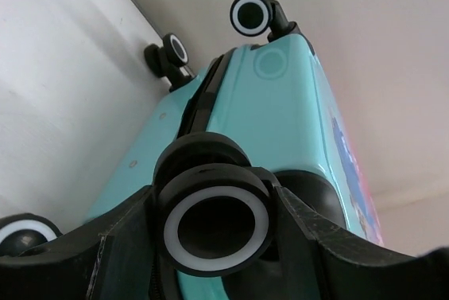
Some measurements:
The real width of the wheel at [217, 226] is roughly 4.9 centimeters.
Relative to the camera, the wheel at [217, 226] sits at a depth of 13.2 centimeters.
